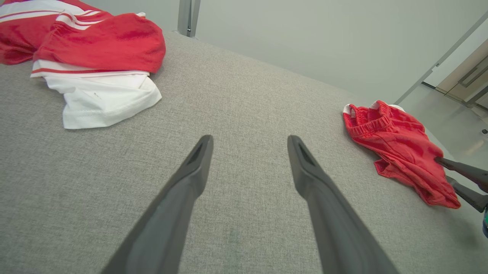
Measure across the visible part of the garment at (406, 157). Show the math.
Real size ≈ 17.7 cm
Opposite edges: (369, 107), (443, 205)
Size in the image = √((443 − 369)² + (205 − 107)²) = 123 px
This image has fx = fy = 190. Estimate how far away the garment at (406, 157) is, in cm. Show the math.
Depth = focal length × real size ÷ size in the image = 190 × 17.7 ÷ 123 = 27.3 cm
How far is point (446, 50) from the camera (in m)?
0.65
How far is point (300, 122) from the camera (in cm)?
28.5
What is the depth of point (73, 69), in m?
0.19
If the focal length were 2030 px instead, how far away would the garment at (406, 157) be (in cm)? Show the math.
Depth = focal length × real size ÷ size in the image = 2030 × 17.7 ÷ 123 = 292.1 cm
